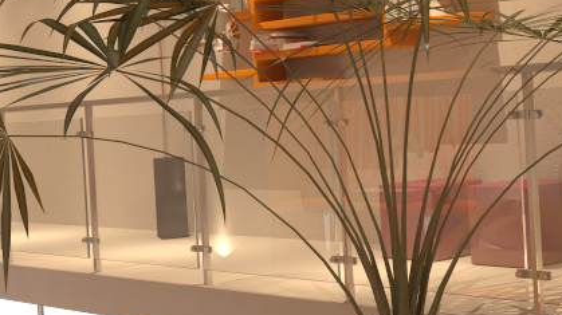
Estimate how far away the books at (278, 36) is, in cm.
709.5
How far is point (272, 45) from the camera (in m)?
7.090
